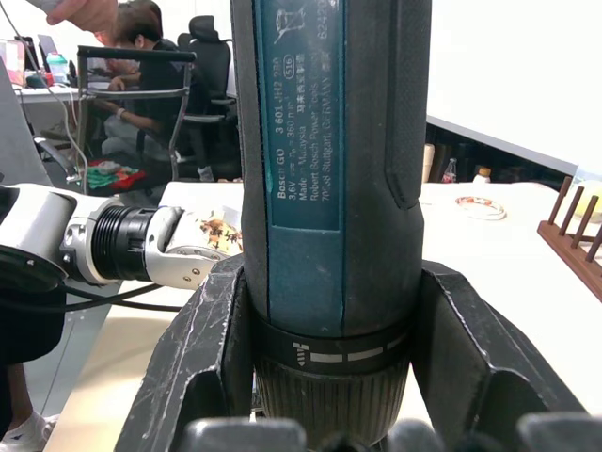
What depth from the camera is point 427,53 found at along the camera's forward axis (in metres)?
0.063

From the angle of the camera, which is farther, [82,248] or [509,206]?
[509,206]

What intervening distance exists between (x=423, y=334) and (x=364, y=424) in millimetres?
24

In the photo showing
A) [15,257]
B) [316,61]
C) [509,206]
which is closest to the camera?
[316,61]

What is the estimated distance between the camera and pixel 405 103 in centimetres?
6.2

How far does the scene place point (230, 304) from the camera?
67 millimetres

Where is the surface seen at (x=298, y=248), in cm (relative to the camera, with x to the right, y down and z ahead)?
(-0.1, 0.4, 6.7)

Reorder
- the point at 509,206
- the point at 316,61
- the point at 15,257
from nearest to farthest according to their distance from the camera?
1. the point at 316,61
2. the point at 15,257
3. the point at 509,206

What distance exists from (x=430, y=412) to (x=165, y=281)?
0.231 meters

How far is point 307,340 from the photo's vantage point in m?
0.072

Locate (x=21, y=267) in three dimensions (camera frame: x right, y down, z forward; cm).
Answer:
(-19.5, 3.0, 25.4)

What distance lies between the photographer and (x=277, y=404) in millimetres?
82

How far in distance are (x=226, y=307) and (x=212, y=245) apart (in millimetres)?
194

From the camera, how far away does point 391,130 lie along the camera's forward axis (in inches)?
2.44

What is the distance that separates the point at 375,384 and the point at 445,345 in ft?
0.057

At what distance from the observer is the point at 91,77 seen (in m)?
1.157

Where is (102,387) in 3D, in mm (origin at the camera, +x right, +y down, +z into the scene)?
(-155, 126, 285)

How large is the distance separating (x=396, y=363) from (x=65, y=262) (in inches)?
10.50

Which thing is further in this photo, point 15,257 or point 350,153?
point 15,257

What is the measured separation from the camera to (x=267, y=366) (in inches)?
3.11

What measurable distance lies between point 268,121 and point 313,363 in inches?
1.83

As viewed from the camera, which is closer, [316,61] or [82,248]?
[316,61]

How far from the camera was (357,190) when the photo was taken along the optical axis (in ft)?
0.206
